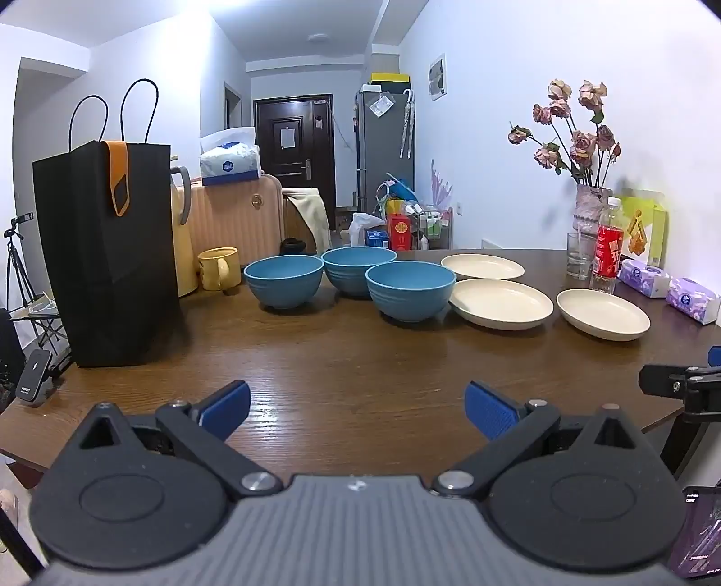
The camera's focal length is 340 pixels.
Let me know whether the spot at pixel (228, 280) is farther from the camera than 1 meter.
No
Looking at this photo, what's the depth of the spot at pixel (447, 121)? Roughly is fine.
~2.2 meters
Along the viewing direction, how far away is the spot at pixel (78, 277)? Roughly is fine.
~0.4 meters
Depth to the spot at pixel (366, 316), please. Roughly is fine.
~0.6 meters
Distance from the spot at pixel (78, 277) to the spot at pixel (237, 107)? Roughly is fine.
~4.4 meters
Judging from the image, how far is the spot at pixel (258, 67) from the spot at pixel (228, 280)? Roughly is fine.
~4.9 meters
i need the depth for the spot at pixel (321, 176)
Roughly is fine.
~4.9 meters
